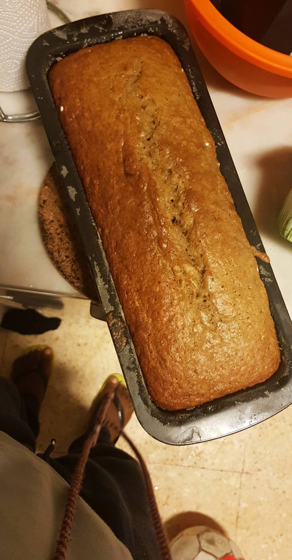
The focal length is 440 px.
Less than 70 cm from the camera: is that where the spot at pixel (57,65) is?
Yes
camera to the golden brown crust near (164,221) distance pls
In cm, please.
About 29.4 cm
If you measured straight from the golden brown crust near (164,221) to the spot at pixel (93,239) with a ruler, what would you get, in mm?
About 52 mm
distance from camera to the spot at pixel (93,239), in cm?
About 30.6 cm
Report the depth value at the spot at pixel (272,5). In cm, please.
About 30.9 cm
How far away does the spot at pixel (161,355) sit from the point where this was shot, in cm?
About 28.9 cm
